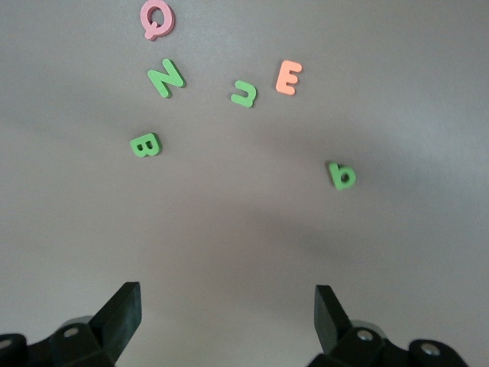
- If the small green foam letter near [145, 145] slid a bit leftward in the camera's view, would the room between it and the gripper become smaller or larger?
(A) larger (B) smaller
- A
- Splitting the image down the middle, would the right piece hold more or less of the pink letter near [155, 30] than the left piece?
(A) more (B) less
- B
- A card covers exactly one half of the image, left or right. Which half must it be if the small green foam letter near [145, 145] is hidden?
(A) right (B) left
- B
